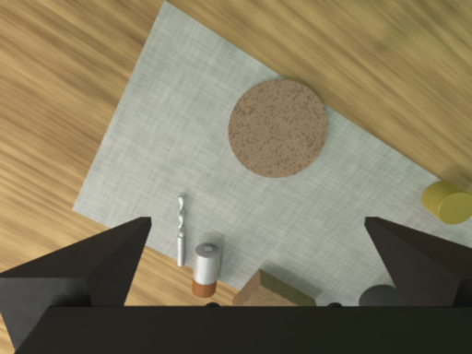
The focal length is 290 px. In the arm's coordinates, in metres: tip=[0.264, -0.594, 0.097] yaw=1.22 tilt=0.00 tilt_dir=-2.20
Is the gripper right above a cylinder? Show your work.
Cylinder: pixel (447, 202)
Spot straight below the gripper: (249, 151)
Offset right in the picture ≈ 0.175 m
Offset up in the picture ≈ -0.040 m
Picture right, in the arm's axes = (cos(yaw), sin(yaw)) = (cos(1.22), sin(1.22)) = (0.344, 0.939)
Picture up, in the arm's axes = (-sin(yaw), cos(yaw)) = (-0.939, 0.344)
Move = offset right * picture right + offset up * picture up = 0.175 * (0.344, 0.939) + (-0.040) * (-0.939, 0.344) = (0.098, 0.151) m
Goal = tip + move = (0.264, -0.594) + (0.098, 0.151) = (0.362, -0.443) m
Length of the move = sqrt(0.098^2 + 0.151^2) = 0.180 m
Lined up (within 0.02 m)? 0.180 >= 0.02, so no
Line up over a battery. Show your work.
Battery: pixel (206, 269)
Spot straight below the gripper: (249, 151)
Offset right in the picture ≈ -0.041 m
Offset up in the picture ≈ -0.114 m
Picture right, in the arm's axes = (cos(yaw), sin(yaw)) = (cos(1.22), sin(1.22)) = (0.344, 0.939)
Picture up, in the arm's axes = (-sin(yaw), cos(yaw)) = (-0.939, 0.344)
Move = offset right * picture right + offset up * picture up = -0.041 * (0.344, 0.939) + (-0.114) * (-0.939, 0.344) = (0.093, -0.078) m
Goal = tip + move = (0.264, -0.594) + (0.093, -0.078) = (0.357, -0.672) m
Length of the move = sqrt(0.093^2 + (-0.078)^2) = 0.121 m
Lined up before the move (within 0.02 m)? 0.121 >= 0.02, so no
